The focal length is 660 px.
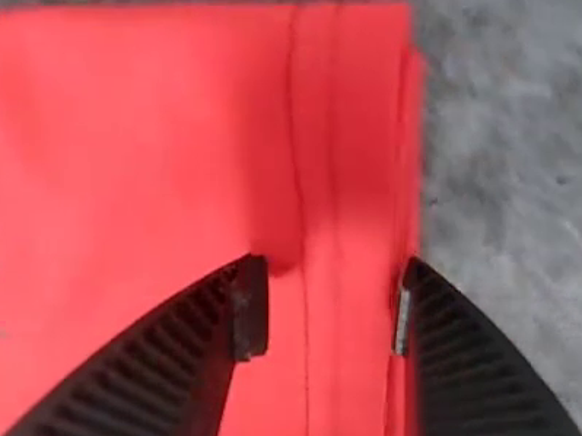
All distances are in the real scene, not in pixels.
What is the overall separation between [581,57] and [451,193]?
3.4cm

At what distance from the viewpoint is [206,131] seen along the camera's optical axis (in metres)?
0.115

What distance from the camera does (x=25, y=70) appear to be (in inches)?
4.33

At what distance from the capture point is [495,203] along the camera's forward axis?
130mm

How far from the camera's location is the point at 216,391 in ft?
0.358

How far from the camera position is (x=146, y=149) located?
11.8 centimetres

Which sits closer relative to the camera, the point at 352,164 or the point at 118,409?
the point at 118,409

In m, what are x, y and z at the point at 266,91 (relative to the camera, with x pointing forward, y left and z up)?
(0.110, 0.004, 0.021)

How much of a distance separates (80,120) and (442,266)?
0.253 feet

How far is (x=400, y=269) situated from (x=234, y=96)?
46mm

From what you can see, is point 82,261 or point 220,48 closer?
point 220,48

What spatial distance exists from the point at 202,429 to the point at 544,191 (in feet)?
0.254

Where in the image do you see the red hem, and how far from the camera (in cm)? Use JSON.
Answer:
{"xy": [350, 156], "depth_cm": 11.4}

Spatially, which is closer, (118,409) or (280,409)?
(118,409)

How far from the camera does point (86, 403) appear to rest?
91 mm

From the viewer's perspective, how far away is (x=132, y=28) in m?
0.107

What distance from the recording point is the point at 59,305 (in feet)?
0.444

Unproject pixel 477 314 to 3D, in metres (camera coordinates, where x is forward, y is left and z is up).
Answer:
(0.112, -0.032, -0.016)
